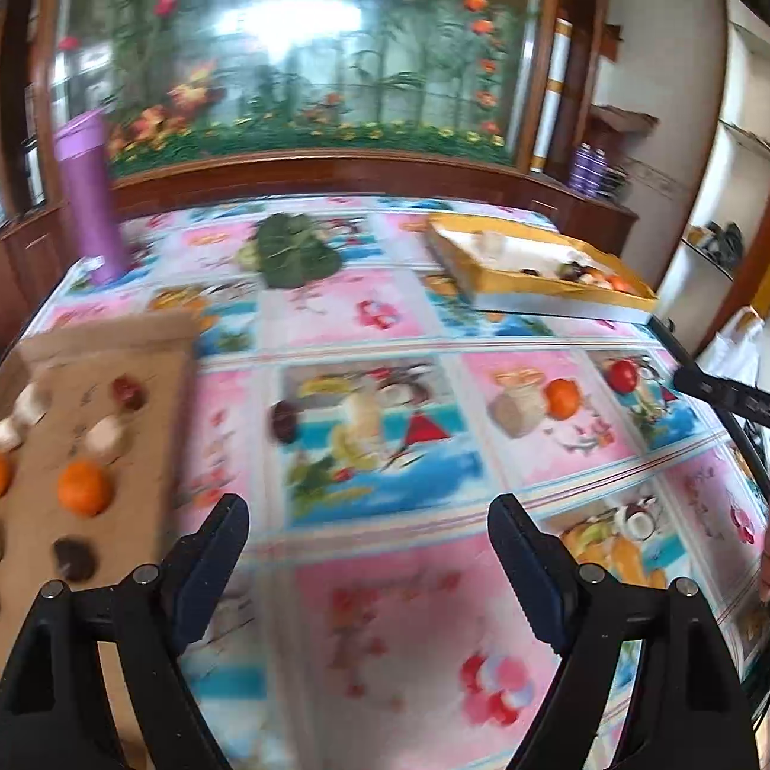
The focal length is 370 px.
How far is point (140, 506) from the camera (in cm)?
17.9
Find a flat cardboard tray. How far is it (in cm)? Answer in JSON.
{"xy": [146, 355], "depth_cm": 26.4}
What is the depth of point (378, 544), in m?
0.186
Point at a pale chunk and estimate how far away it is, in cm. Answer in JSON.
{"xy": [516, 411], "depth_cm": 22.7}
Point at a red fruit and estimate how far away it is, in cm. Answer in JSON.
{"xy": [622, 374], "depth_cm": 27.8}
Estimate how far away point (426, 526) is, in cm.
19.6
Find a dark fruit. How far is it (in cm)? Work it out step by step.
Pixel: (285, 422)
Edges: (283, 444), (285, 400)
Size in the image = sqrt((285 - 283)**2 + (444 - 400)**2) = 44 px
Real size ~ 2.8 cm
Distance from the camera = focal length * real size / size in the image = 370 * 2.8 / 44 = 23.5 cm
